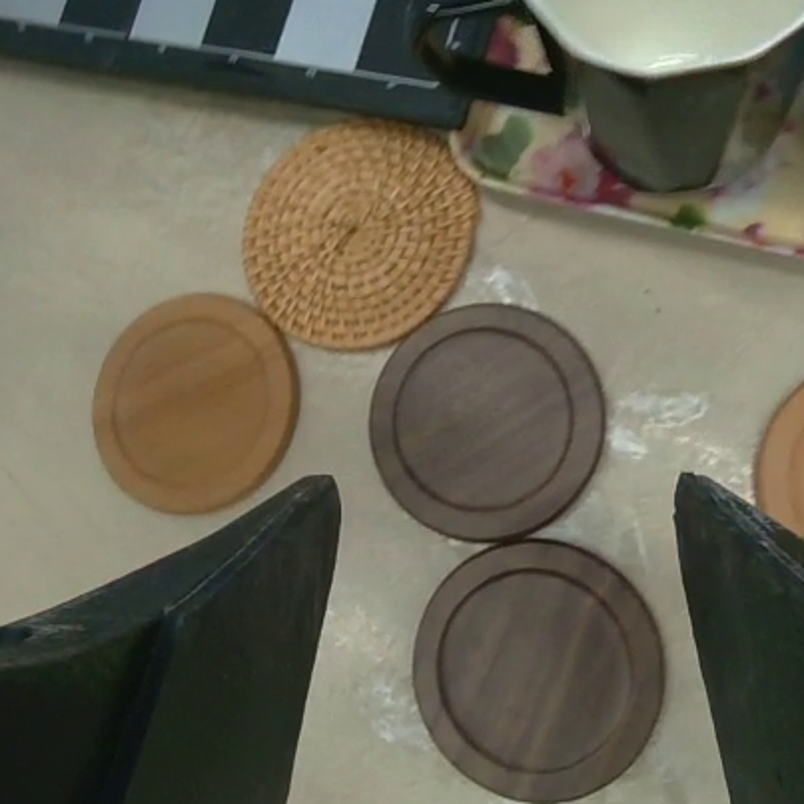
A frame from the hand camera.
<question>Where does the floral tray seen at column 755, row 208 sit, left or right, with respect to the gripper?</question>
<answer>Going by the photo, right.</answer>
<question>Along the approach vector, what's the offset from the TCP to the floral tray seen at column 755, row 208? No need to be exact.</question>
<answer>Approximately 6 in.</answer>
